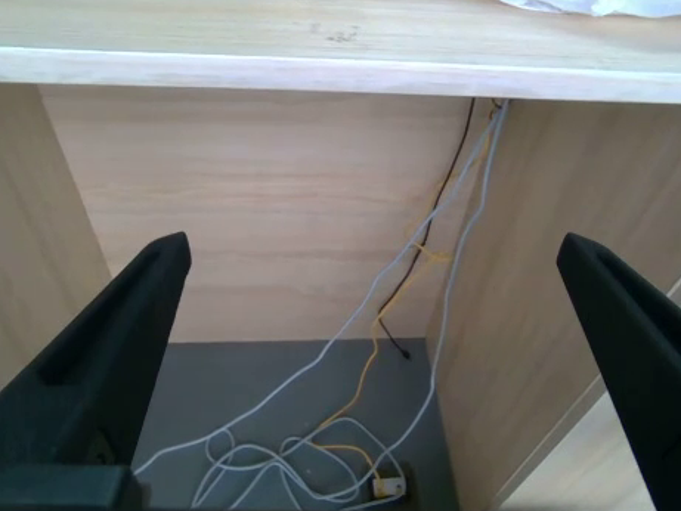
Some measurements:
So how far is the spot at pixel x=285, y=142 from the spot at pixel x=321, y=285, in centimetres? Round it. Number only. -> 36
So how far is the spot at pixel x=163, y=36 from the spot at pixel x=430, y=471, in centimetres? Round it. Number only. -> 99
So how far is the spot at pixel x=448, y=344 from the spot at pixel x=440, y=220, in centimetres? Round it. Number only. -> 29
